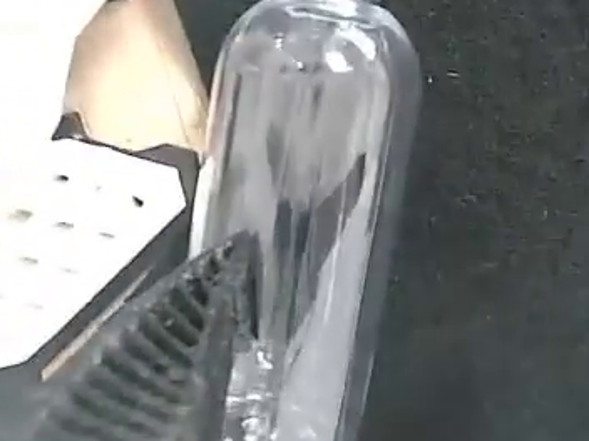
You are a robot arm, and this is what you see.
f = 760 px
what is distance of the surface at x=133, y=408 to the camera
Use m.
=> The surface at x=133, y=408 sits about 0.097 m away.
what is distance of the surface at x=149, y=361 to the camera
Use m.
=> The surface at x=149, y=361 sits about 0.104 m away.
what is distance of the surface at x=173, y=354 to the camera
Use m.
=> The surface at x=173, y=354 sits about 0.106 m away.
what is distance of the surface at x=506, y=206 to the camera
Use m.
=> The surface at x=506, y=206 sits about 0.170 m away.
